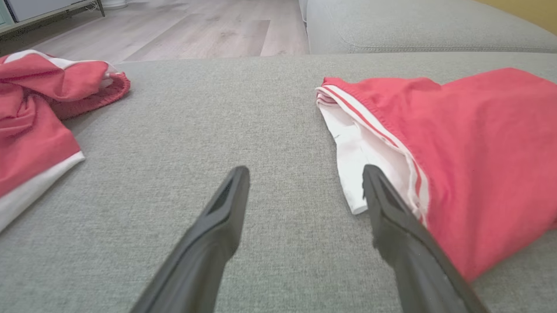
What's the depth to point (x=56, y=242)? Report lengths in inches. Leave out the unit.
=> 7
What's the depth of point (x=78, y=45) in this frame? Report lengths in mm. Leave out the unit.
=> 1832
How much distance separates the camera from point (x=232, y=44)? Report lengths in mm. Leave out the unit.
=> 1718
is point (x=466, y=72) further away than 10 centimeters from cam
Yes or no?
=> Yes.
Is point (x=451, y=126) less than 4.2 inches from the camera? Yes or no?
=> No.
